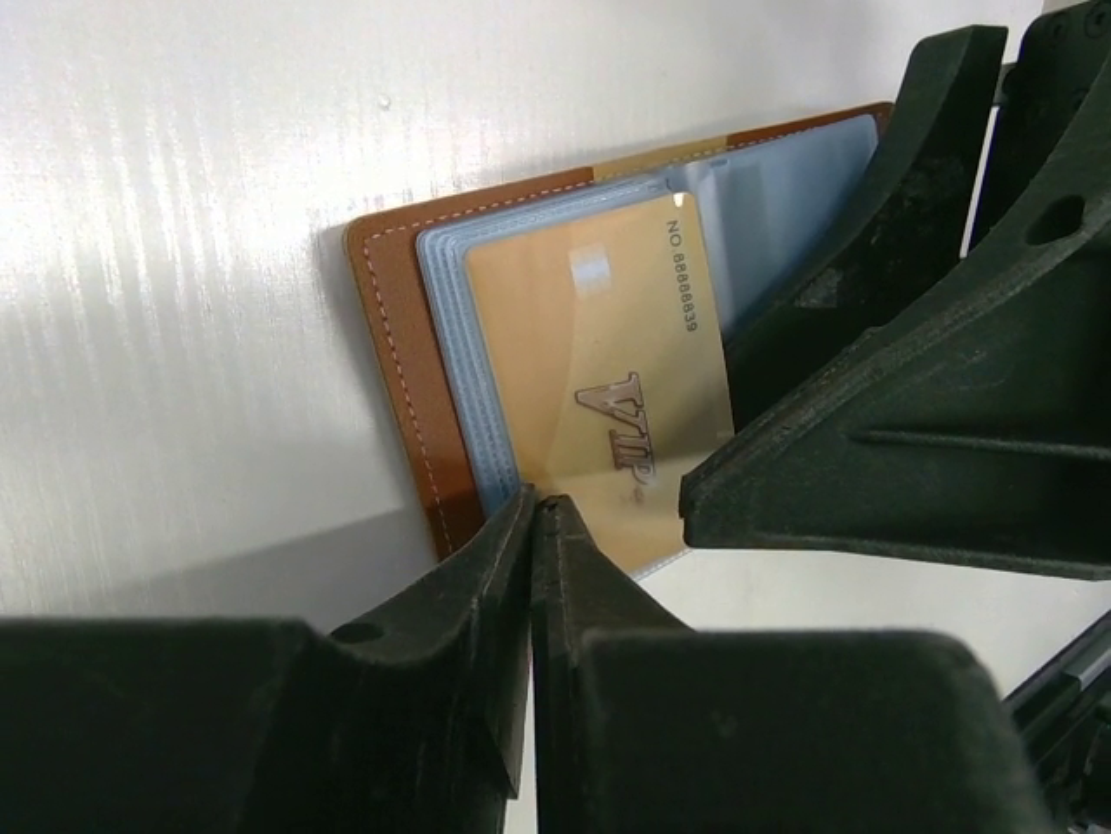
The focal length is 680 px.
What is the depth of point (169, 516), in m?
0.12
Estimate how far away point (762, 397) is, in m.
0.16
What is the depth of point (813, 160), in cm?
17.2
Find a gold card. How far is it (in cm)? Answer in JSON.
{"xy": [596, 304], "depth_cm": 14.6}
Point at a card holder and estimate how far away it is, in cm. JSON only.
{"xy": [384, 256], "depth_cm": 13.0}
